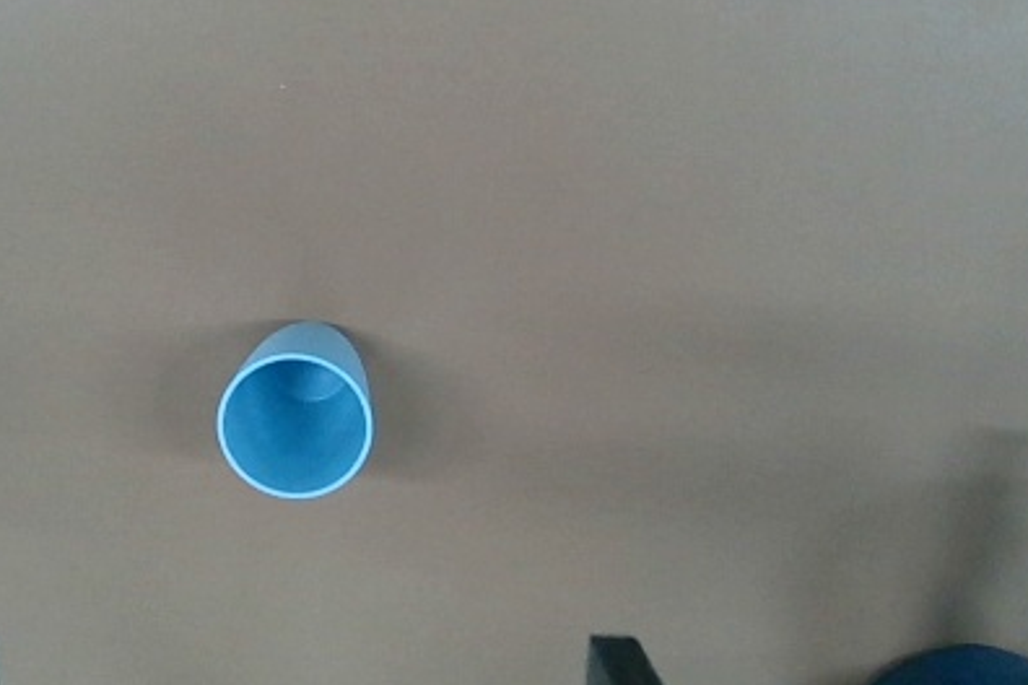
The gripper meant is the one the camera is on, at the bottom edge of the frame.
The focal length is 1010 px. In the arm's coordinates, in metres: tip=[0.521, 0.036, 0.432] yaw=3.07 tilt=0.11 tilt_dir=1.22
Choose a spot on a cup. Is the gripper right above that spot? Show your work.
Cup: pixel (294, 413)
Going straight down, the gripper lands at: (364, 230)
Offset right in the image ≈ -0.042 m
Offset up in the image ≈ -0.103 m
Image right, in the arm's axes = (cos(yaw), sin(yaw)) = (cos(3.07), sin(3.07)) = (-0.997, 0.072)
Image up, in the arm's axes = (-sin(yaw), cos(yaw)) = (-0.072, -0.997)
Move = offset right · image right + offset up · image up = -0.042 · (-0.997, 0.072) + (-0.103) · (-0.072, -0.997) = (0.049, 0.100) m
New position = tip + move = (0.521, 0.036) + (0.049, 0.100) = (0.570, 0.136) m
Length of the move = √(0.049² + 0.100²) = 0.111 m
Lined up (within 0.02 m)? 0.111 ≥ 0.02, so no
